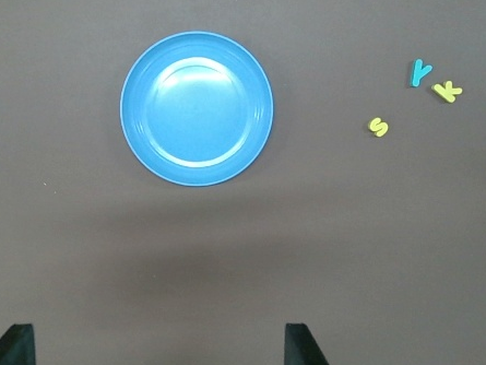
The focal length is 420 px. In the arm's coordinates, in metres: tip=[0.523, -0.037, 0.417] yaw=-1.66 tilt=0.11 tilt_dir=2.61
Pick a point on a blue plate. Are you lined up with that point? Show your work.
Blue plate: at (197, 109)
Going straight down, the gripper lands at: (195, 161)
Offset right in the image ≈ 0.003 m
Offset up in the image ≈ 0.069 m
Image right, in the arm's axes = (cos(yaw), sin(yaw)) = (cos(-1.66), sin(-1.66)) = (-0.089, -0.996)
Image up, in the arm's axes = (-sin(yaw), cos(yaw)) = (0.996, -0.089)
Move = offset right × image right + offset up × image up = 0.003 × (-0.089, -0.996) + 0.069 × (0.996, -0.089) = (0.068, -0.009) m
New position = tip + move = (0.523, -0.037) + (0.068, -0.009) = (0.591, -0.046) m
Length of the move = √(0.068² + (-0.009)²) = 0.069 m
Lined up (within 0.02 m)? 0.069 ≥ 0.02, so no
